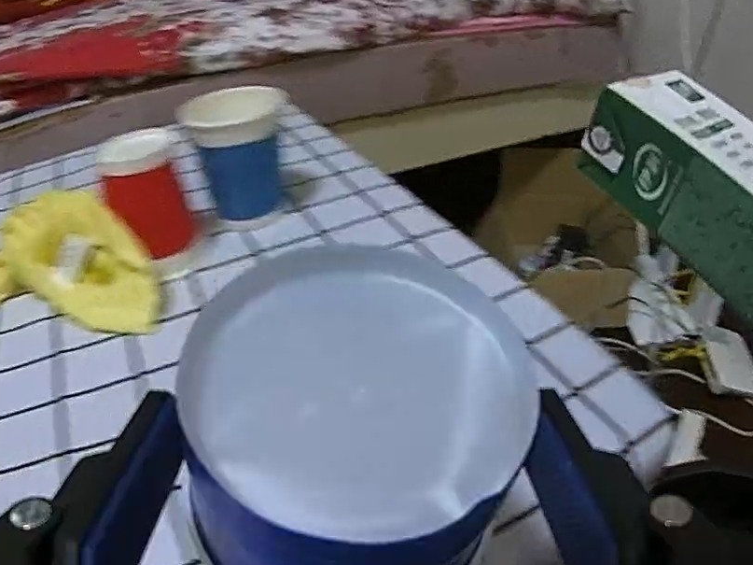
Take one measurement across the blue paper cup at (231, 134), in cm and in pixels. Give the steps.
Actual size ≈ 9.2 cm
Endpoints: (231, 88), (231, 221)
Size in the image = 221 - 88 = 133 px
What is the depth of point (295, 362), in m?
0.10
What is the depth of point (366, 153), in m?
0.80
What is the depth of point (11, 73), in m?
0.55
